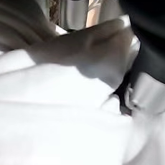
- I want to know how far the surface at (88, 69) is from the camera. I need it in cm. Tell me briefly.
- The depth of the surface at (88, 69) is 9.2 cm.
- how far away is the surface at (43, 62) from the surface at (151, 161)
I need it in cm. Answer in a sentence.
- The segment joining the surface at (151, 161) and the surface at (43, 62) has a length of 6.9 cm.
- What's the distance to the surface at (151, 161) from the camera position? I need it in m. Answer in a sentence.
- The camera sees the surface at (151, 161) at a depth of 0.110 m.
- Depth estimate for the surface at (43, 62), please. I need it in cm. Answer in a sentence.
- Along the camera's viewing axis, the surface at (43, 62) is 8.7 cm out.
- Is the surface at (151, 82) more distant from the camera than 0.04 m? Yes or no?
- yes
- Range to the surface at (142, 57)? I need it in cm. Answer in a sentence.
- The estimated depth of the surface at (142, 57) from the camera is 9.3 cm.
